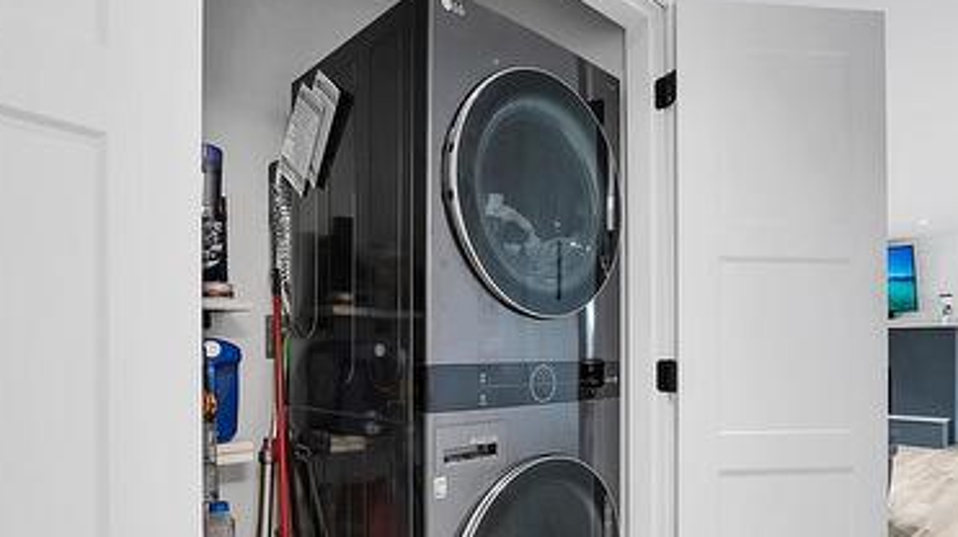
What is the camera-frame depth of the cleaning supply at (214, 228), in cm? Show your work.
Edge pixels: (208, 142), (210, 293)
Actual size across the view ≈ 38.2 cm
Size in pixels = √((210 - 208)² + (293 - 142)²) = 151 px
Focal length ≈ 660 px
Distance = focal length · actual size / size in pixels = 660 · 38.2 / 151 = 167.0 cm
